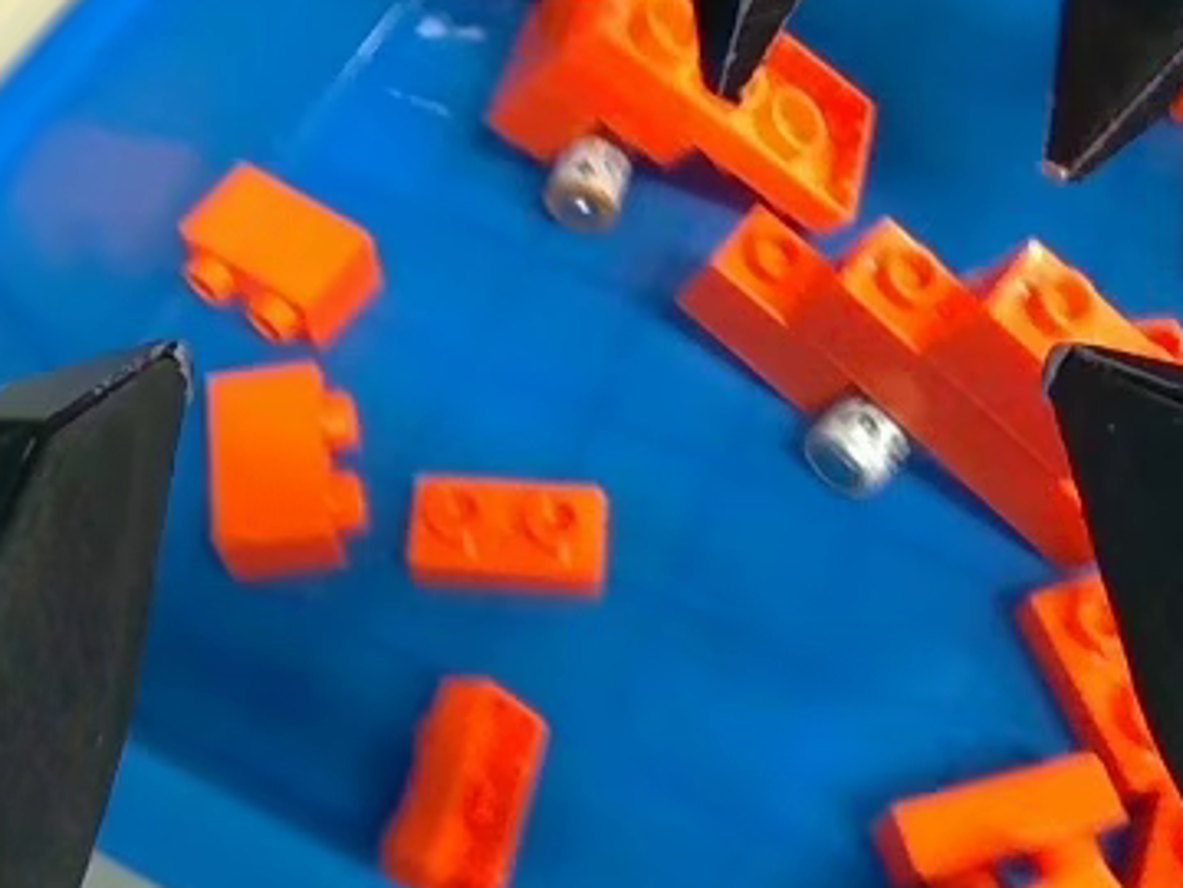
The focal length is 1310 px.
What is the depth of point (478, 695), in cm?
18.0
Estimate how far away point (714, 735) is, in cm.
18.9
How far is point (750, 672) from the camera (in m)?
0.194
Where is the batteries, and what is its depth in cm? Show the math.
Location: (856, 442)
Edge pixels: (820, 415), (888, 482)
Size in the image = √((888 − 820)² + (482 − 415)²) = 95 px
Real size ≈ 1.5 cm
Distance = focal length × real size ÷ size in the image = 1310 × 1.5 ÷ 95 = 20.7 cm
